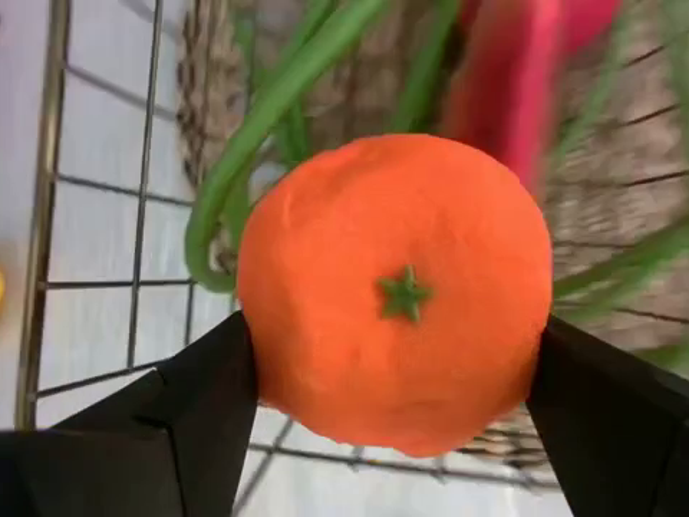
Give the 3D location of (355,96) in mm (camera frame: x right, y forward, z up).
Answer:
(6, 238, 83)

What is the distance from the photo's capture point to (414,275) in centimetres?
8.7

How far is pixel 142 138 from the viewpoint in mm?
259

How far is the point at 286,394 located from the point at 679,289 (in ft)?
0.68

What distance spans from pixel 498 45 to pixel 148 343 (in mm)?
221

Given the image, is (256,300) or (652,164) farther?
(652,164)

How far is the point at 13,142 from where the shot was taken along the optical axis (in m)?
0.27

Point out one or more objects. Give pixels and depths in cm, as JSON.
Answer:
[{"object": "orange", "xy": [395, 292], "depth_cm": 8.7}]

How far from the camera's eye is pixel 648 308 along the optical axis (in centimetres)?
21.6

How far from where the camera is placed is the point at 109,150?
0.26 metres

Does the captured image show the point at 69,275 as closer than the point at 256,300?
No

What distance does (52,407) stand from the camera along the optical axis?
263 millimetres

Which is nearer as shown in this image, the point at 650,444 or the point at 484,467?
the point at 650,444

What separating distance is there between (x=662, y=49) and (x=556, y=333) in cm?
20.6

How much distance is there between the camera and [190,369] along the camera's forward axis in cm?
7.6

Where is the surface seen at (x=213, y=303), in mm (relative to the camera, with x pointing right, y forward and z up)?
(-70, 251, -24)

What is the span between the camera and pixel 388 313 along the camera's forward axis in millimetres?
87

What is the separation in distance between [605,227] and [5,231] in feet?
1.06
